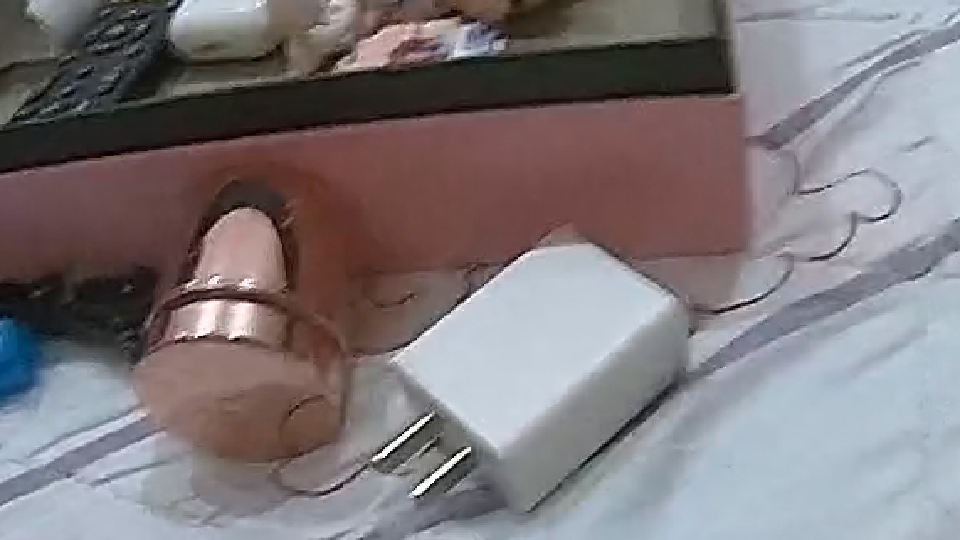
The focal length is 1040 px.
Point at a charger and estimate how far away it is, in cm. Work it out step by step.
Location: (547, 374)
Opposite edges: (464, 301), (596, 451)
Apparent span = sqrt((596 - 464)^2 + (451 - 301)^2) = 200 px
Real span ≈ 4.2 cm
Depth = focal length * real span / apparent span = 1040 * 4.2 / 200 = 21.8 cm
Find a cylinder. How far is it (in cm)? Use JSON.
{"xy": [244, 340], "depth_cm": 20.7}
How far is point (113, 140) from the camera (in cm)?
23.9
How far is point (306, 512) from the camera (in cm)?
21.9
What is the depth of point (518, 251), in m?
0.247
